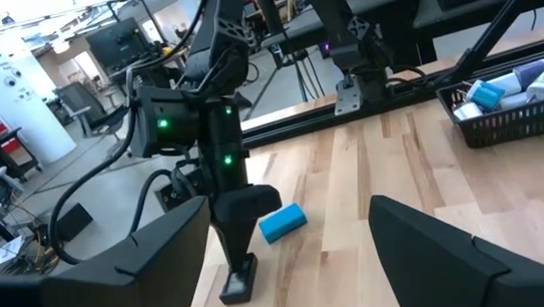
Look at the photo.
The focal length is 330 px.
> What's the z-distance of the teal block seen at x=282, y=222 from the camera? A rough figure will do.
around 44 centimetres
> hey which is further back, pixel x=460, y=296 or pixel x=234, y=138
pixel x=234, y=138
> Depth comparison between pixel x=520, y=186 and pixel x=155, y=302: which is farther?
pixel x=520, y=186
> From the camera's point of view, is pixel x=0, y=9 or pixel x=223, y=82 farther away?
pixel x=0, y=9
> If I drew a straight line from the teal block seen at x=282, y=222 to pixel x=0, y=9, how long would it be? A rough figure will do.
around 572 centimetres
